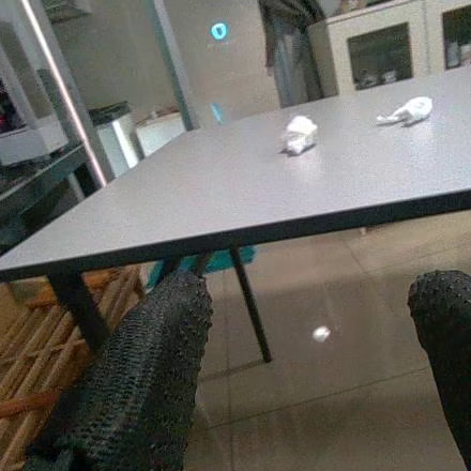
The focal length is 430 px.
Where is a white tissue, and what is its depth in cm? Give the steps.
Pixel: (415, 111)
Opposite edges: (387, 123), (432, 102)
Apparent size = √((432 - 387)² + (123 - 102)²) = 50 px
Physical size ≈ 6.5 cm
Depth = focal length · physical size / apparent size = 430 · 6.5 / 50 = 55.9 cm
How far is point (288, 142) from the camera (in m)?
0.595
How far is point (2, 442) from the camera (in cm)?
61.9
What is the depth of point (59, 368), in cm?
72.1
